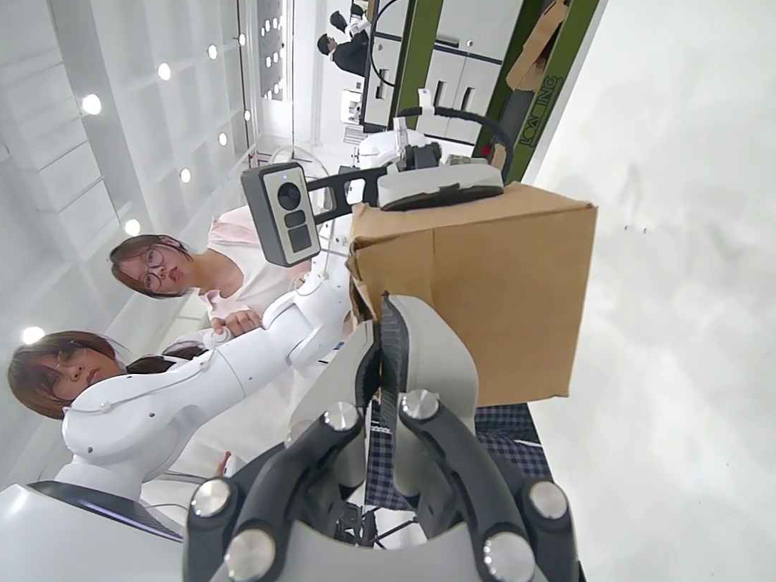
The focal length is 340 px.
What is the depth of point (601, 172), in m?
0.34
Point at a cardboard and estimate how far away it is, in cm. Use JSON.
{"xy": [503, 266], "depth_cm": 13.5}
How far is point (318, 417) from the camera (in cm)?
8.6
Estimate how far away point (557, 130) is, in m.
0.42
